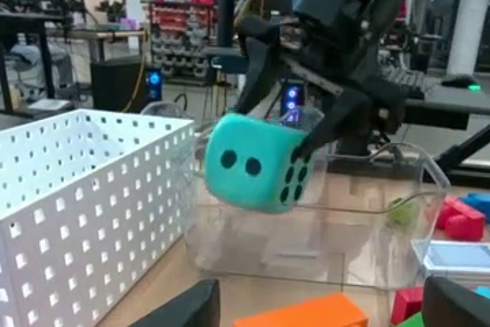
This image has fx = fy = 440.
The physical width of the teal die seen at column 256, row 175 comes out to 10.0 centimeters.
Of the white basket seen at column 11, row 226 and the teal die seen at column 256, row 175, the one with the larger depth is the teal die.
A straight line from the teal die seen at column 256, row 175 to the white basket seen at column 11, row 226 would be 19.4 centimeters long.
